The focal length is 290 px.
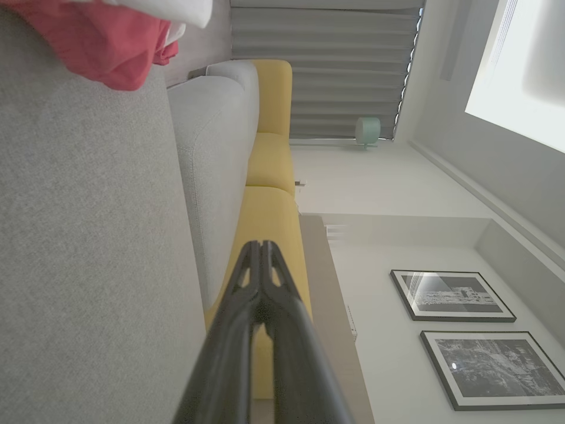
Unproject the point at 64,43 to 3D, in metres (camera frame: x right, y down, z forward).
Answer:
(-0.105, -0.081, 0.129)

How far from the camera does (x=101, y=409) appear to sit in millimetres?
195

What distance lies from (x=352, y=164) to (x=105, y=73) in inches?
123.66

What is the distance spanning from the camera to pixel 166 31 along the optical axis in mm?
195

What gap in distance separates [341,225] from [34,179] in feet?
7.10

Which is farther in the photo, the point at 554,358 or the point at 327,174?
the point at 327,174

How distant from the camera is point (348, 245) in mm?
2311

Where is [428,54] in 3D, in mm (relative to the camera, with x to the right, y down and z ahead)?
(1667, -1810, 3457)

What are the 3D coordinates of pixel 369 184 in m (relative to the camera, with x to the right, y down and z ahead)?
(0.779, -0.246, 2.689)

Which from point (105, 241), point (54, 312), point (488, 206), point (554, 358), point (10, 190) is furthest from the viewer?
point (488, 206)

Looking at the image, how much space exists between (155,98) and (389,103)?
12.988ft

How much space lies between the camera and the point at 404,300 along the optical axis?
6.035ft

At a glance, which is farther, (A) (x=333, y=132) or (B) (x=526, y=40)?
(A) (x=333, y=132)

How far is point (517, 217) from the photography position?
2.21 meters

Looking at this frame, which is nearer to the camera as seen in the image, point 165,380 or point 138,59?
point 138,59

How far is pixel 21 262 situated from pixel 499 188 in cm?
306.2

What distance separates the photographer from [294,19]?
325.0 cm

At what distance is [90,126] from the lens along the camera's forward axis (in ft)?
0.61

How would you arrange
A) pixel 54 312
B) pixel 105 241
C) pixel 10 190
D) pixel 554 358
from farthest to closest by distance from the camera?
pixel 554 358 > pixel 105 241 > pixel 54 312 > pixel 10 190

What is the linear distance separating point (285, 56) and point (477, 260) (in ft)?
9.43

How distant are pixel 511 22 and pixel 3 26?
317.8cm

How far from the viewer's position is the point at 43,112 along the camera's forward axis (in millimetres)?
145

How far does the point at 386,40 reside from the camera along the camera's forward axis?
3.41 meters
